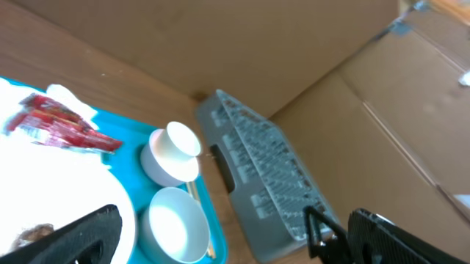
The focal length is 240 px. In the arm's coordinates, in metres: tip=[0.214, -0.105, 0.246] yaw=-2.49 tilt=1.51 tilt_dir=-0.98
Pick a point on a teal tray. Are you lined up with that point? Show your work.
Teal tray: pixel (126, 129)
Spot straight below the gripper: below the picture
Error right in the picture: about -0.029 m
Error up in the picture: about 0.338 m
Picture right, in the arm's axes = (cos(yaw), sin(yaw)) = (cos(-2.49), sin(-2.49)) = (-0.795, -0.606)
Picture up, in the arm's axes = (-sin(yaw), cos(yaw)) = (0.606, -0.795)
Move = error right * picture right + error up * picture up = -0.029 * (-0.795, -0.606) + 0.338 * (0.606, -0.795) = (0.228, -0.251) m
Target = tip + move = (0.214, -0.105) + (0.228, -0.251) = (0.442, -0.356) m
Length of the move = sqrt(0.228^2 + (-0.251)^2) = 0.339 m
Lined up (within 0.02 m)? 0.339 >= 0.02, so no
